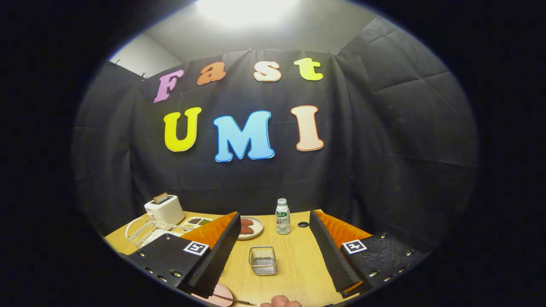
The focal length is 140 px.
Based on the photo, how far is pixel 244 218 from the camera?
26.06 inches

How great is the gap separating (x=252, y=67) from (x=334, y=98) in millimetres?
594

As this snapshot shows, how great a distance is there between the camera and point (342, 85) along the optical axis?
74.8 cm

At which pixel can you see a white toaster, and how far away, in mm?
[164,208], 465 mm

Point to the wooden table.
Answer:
[298,273]

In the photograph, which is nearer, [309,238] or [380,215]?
[309,238]

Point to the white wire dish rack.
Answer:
(145,231)

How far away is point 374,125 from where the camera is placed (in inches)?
23.27

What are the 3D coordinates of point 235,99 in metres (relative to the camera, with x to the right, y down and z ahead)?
(-0.249, -0.405, 0.735)

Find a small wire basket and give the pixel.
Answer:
[262, 260]

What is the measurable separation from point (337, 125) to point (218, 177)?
79.1 centimetres

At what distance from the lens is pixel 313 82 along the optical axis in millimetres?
767

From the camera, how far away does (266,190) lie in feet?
2.512

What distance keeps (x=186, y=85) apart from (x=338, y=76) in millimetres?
1082

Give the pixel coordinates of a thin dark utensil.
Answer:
[233, 300]

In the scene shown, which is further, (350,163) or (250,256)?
(350,163)

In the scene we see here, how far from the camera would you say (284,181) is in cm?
76.9

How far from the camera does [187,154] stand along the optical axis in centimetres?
72.0

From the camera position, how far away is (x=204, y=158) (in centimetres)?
73.3

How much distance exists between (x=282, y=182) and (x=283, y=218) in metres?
0.284

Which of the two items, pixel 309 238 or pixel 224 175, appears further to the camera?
pixel 224 175

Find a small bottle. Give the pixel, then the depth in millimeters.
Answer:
(282, 216), 511 millimeters

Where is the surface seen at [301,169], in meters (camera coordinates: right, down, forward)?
(0.135, 0.067, 0.772)
